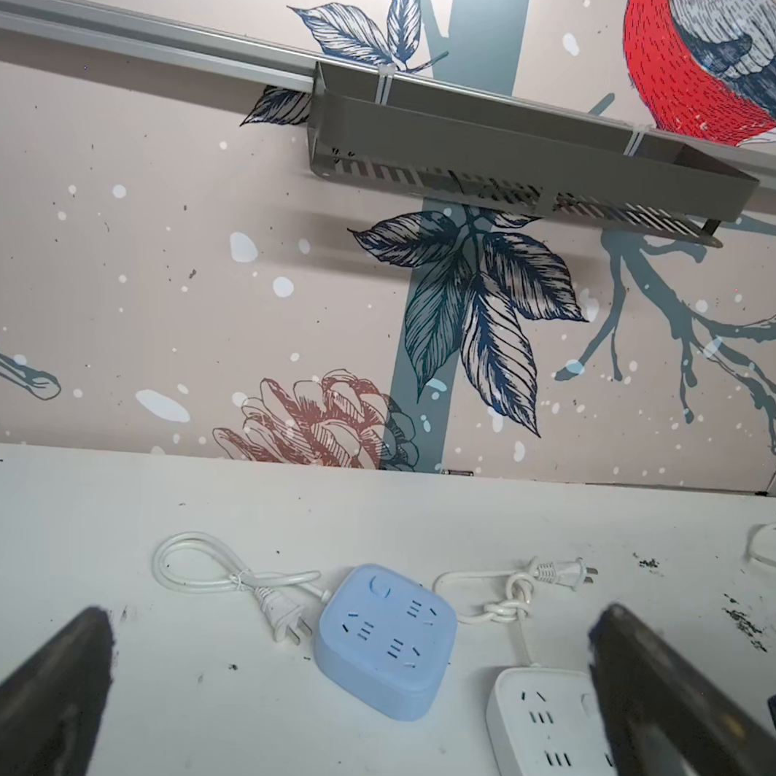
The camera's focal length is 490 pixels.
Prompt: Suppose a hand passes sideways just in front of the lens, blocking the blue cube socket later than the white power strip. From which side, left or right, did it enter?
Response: Right.

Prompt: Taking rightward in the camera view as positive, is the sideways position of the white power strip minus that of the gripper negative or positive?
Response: Positive.

